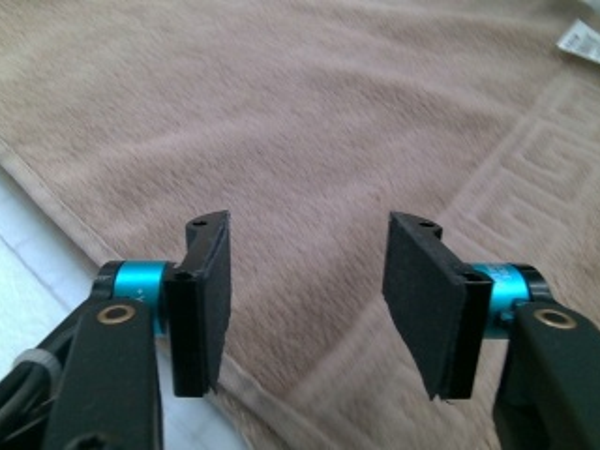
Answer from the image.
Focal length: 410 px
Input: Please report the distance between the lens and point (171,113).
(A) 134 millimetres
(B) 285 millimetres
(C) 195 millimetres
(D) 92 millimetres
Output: (C) 195 millimetres
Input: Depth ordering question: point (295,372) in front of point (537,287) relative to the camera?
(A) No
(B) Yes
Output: (A) No
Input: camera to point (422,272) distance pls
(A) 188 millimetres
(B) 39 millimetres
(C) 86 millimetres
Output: (C) 86 millimetres
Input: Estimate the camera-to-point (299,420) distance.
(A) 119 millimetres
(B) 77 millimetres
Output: (A) 119 millimetres
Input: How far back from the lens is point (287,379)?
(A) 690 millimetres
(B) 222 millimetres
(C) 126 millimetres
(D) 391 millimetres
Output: (C) 126 millimetres
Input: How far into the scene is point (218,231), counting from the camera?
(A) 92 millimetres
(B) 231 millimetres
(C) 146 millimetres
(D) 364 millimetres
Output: (A) 92 millimetres
